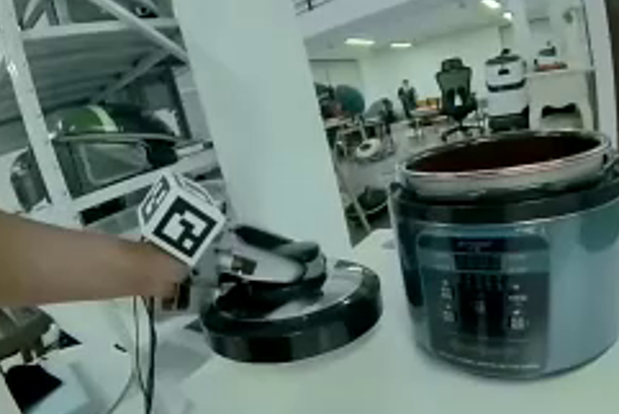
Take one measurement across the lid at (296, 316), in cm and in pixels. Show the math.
True size ≈ 20.7 cm
Edges: (206, 337), (379, 297)
Size in the image = √((379 - 206)² + (337 - 297)²) = 178 px
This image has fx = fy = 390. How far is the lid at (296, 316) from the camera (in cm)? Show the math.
Depth = focal length · true size / size in the image = 390 · 20.7 / 178 = 45.4 cm
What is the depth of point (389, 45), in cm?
731.5
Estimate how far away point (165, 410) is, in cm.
102.7
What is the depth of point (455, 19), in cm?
635.1
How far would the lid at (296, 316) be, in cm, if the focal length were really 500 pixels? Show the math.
Depth = focal length · true size / size in the image = 500 · 20.7 / 178 = 58.1 cm
